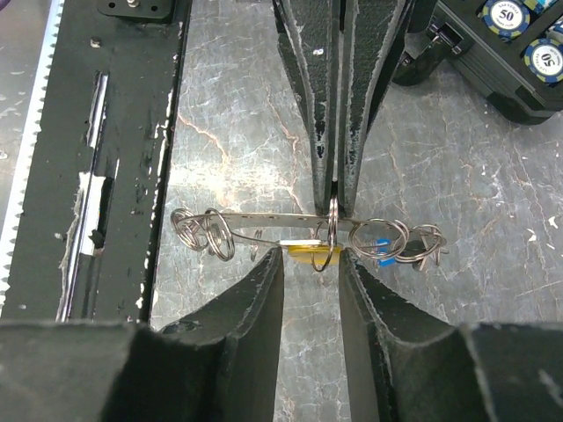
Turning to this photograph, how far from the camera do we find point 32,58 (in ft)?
1.23

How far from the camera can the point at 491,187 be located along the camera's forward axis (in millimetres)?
331

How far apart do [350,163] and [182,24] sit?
12.98 inches

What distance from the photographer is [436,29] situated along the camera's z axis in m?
0.31

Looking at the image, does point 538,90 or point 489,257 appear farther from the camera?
point 489,257

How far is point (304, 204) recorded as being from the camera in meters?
0.34

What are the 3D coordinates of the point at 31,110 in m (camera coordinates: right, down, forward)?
(-0.226, -0.092, 0.365)

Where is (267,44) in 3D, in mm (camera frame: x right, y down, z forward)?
(-12, -161, 369)

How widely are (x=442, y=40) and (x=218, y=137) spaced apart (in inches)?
8.33

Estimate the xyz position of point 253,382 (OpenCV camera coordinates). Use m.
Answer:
(-0.005, 0.033, 0.074)

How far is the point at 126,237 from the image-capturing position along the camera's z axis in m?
0.34

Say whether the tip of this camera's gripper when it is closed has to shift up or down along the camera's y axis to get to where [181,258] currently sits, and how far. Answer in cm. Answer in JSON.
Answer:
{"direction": "down", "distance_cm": 2.3}

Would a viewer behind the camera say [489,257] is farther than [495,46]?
Yes

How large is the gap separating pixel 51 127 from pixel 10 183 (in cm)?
5.9

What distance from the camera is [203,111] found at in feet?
1.18

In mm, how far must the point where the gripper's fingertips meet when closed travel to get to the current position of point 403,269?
200

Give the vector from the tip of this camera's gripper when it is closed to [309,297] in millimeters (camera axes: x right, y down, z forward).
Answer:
(12, 57, 174)

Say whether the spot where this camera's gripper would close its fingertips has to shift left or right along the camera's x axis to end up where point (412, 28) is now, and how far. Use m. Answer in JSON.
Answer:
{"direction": "right", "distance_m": 0.042}

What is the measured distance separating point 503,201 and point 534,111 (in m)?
0.08

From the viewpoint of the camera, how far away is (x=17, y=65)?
374 millimetres

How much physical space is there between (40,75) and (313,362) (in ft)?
1.18

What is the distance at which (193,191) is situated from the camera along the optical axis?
34.6cm

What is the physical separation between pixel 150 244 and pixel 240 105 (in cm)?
14.9

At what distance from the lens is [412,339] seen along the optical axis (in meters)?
0.07

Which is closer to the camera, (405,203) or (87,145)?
(405,203)
